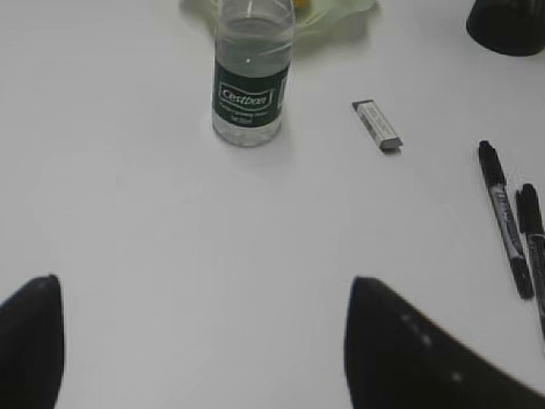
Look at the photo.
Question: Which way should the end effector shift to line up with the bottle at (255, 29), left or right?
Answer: right

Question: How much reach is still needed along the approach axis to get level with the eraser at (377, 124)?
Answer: 0.367 metres

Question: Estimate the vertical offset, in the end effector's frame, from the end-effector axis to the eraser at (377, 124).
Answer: down: 0.065 metres

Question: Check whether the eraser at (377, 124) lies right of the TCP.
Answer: yep

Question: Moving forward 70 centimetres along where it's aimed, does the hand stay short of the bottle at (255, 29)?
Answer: nope

